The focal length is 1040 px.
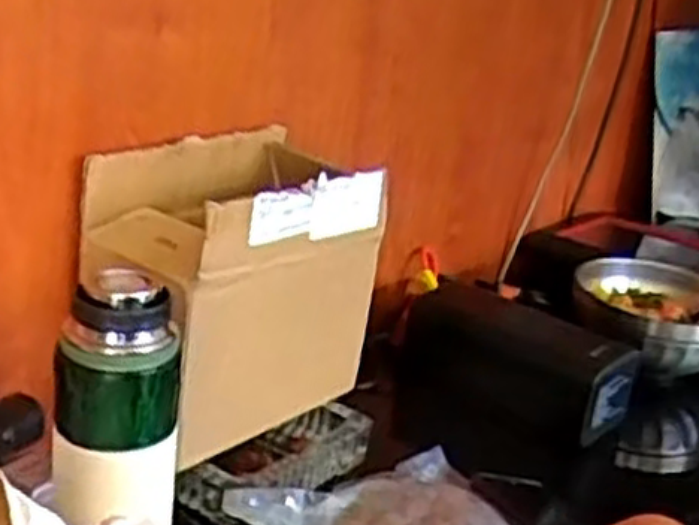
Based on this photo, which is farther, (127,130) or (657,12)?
(657,12)

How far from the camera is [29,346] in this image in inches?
27.24

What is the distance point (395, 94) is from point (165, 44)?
1.102 feet

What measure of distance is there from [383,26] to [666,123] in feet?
1.85

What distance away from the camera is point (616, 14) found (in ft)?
3.33

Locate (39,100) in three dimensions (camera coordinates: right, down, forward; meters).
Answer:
(-0.188, -0.098, 0.643)

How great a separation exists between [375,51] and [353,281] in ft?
0.92

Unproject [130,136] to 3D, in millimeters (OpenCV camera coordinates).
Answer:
(-145, -83, 700)

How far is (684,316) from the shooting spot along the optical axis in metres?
0.98

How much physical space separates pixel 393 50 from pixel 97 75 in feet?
1.11

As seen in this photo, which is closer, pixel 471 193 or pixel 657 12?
pixel 471 193

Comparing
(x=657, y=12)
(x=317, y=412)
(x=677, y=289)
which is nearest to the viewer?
(x=317, y=412)

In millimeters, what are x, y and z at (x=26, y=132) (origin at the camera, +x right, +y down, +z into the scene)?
(-196, -79, 643)

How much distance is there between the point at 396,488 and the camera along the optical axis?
2.259ft

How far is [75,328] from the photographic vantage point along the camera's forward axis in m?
0.53

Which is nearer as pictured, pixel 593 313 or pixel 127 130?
pixel 127 130

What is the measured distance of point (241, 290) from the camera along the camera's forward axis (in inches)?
26.15

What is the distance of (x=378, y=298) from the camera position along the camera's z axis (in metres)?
1.00

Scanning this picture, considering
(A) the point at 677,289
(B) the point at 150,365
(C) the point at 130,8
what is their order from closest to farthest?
1. (B) the point at 150,365
2. (C) the point at 130,8
3. (A) the point at 677,289

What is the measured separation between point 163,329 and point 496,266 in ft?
2.21

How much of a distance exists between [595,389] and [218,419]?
12.15 inches

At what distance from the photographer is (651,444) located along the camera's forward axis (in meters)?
0.97

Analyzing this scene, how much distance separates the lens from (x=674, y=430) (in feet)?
3.21
